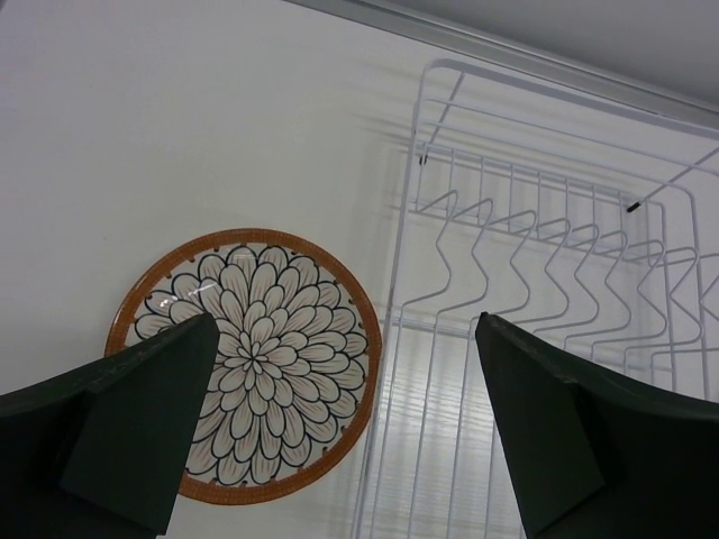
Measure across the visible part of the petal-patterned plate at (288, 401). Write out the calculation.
Actual size ≈ 20.4 cm
Edges: (191, 242), (318, 477)
Size in pixels = √((318 − 191)² + (477 − 242)²) = 267 px
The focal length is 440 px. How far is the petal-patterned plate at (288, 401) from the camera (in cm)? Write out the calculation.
Distance = focal length × actual size / size in pixels = 440 × 20.4 / 267 = 33.6 cm
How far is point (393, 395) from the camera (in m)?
0.376
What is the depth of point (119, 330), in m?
0.321
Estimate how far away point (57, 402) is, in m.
0.075
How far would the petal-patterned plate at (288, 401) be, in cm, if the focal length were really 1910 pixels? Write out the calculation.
Distance = focal length × actual size / size in pixels = 1910 × 20.4 / 267 = 145.9 cm
